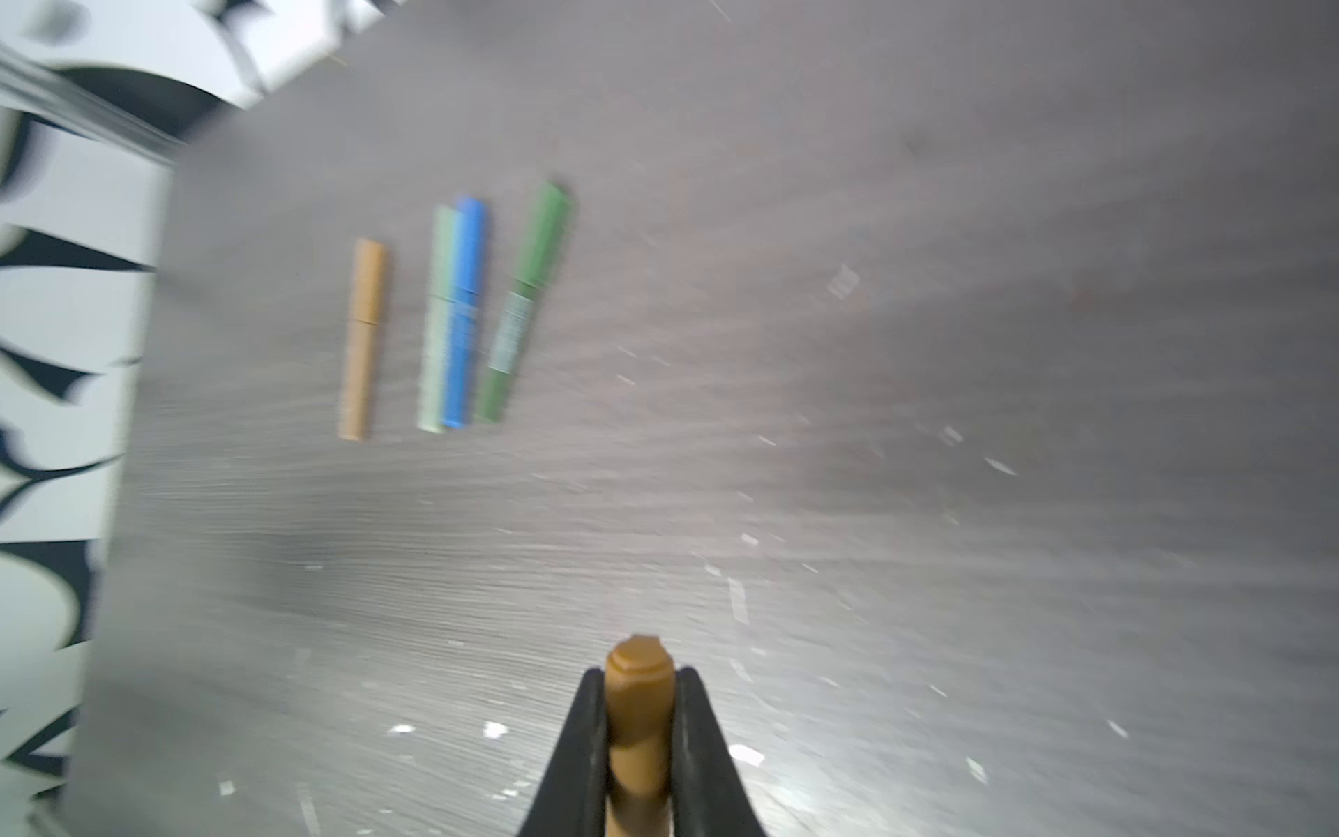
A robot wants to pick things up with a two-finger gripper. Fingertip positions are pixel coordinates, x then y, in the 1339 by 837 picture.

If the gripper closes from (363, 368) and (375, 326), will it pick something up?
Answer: No

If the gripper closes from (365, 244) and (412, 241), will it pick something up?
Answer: No

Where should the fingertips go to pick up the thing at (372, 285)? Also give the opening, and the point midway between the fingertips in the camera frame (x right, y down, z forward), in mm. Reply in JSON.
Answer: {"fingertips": [[349, 329], [397, 327]], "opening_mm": 58, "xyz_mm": [-200, -67, 352]}

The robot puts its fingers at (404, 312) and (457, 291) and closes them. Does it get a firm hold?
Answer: No

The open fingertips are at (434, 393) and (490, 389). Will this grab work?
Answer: No

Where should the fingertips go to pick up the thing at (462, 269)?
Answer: [[424, 324], [502, 312]]

